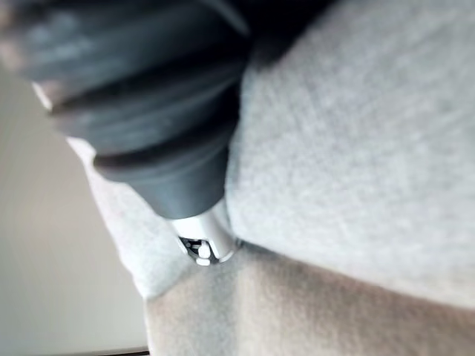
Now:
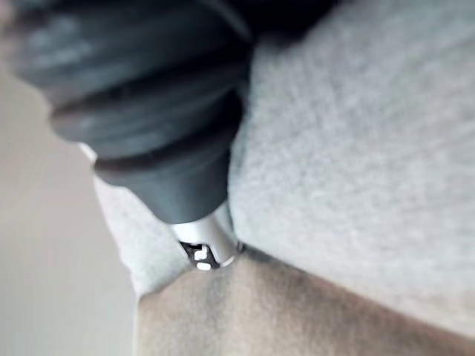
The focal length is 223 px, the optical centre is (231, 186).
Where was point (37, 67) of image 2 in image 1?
on the gripper
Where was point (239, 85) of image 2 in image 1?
on the gripper
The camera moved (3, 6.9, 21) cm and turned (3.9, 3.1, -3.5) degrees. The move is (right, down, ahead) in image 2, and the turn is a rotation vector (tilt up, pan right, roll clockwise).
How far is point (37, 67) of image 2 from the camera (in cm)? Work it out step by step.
In image 1: it moves with the camera, so can't triangulate
Estimated depth ≈ 5.0 cm
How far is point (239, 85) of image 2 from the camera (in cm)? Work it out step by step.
In image 1: it moves with the camera, so can't triangulate
Estimated depth ≈ 6.8 cm
